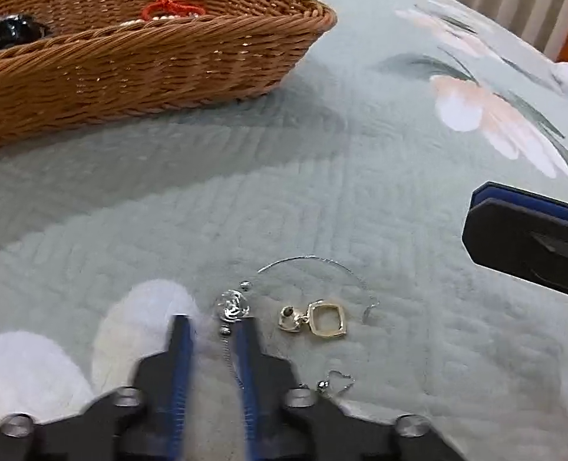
Q: Kindly provide the distance between the green floral quilt at (165, 207) and the round pendant at (232, 305). (in metres) Return JSON.
A: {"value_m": 0.055}
Q: Where along the depth axis is the green floral quilt at (165, 207), counting from the camera, in metres? Return JSON.
A: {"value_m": 0.152}
Q: How far is the wicker basket at (84, 89) from the small silver earring at (334, 381), in metres? Return JSON.
A: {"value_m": 0.172}
Q: Find the depth of the gold square earring at (321, 320). (in metres) Return JSON.
A: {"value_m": 0.133}
Q: Please compare the round pendant at (232, 305) and pixel (283, 186) and say which is nearer to the camera. Return JSON.
A: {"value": "round pendant at (232, 305)"}
